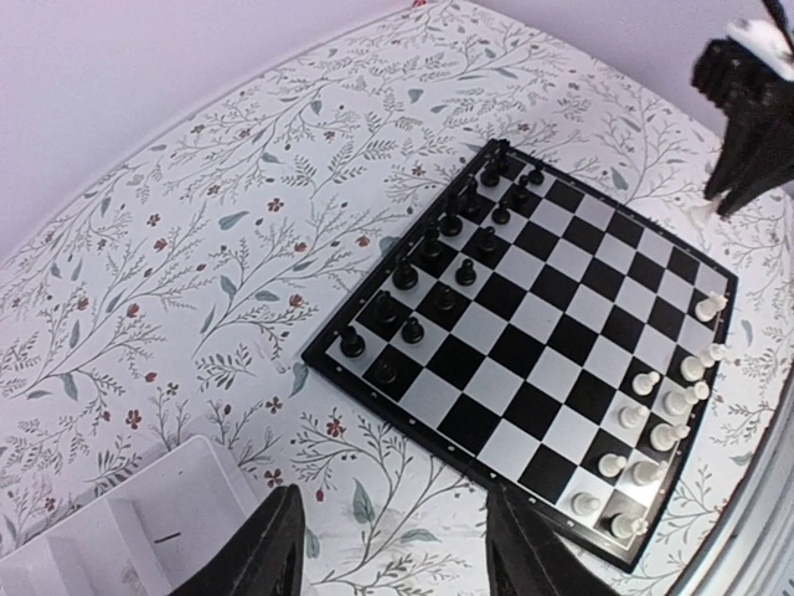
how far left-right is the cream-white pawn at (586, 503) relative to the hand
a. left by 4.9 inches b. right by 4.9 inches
b
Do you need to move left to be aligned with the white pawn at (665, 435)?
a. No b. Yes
a
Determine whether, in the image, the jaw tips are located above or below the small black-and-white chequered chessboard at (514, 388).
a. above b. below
b
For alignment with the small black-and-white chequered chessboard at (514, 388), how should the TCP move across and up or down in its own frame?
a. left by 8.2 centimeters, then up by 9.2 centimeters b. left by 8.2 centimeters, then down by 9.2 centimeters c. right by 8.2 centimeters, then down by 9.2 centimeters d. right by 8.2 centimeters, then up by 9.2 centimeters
c
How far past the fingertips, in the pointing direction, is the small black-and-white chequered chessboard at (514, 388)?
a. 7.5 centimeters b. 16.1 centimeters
b
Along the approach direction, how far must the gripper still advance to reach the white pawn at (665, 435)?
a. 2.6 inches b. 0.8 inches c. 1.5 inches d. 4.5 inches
d
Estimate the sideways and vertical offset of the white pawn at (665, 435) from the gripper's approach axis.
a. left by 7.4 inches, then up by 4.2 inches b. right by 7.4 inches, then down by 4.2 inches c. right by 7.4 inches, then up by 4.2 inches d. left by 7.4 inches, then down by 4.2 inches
b
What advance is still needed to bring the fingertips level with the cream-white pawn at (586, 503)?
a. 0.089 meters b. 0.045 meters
a
